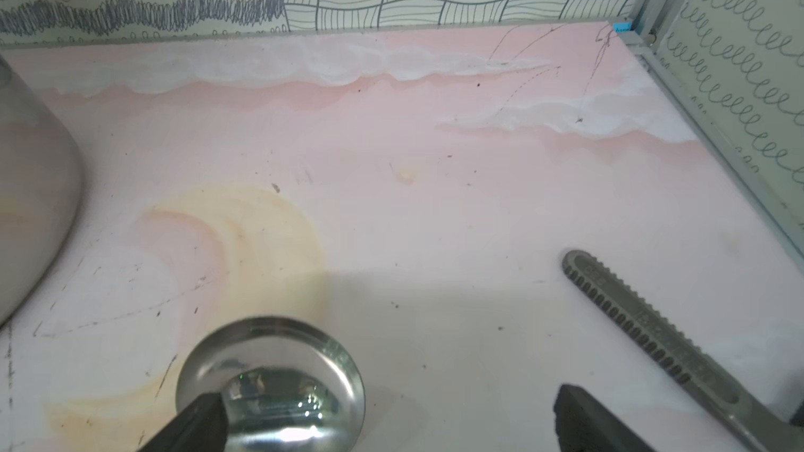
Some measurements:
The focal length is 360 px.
<question>Relative to the gripper, how far over to the left or right is the spoon at (286,380)?
A. right 4 centimeters
B. left 4 centimeters</question>
<answer>B</answer>
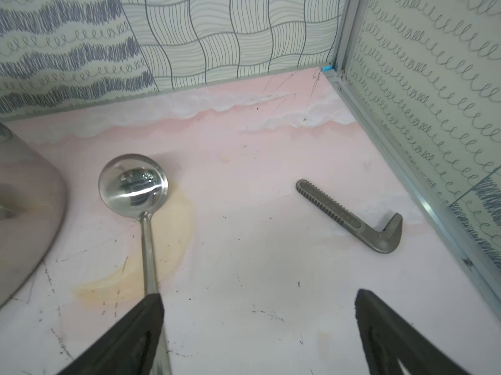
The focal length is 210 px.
<question>Relative to the gripper, how far over to the left or right is the spoon at (132,178)?
A. left 15 centimeters
B. right 15 centimeters</question>
<answer>A</answer>
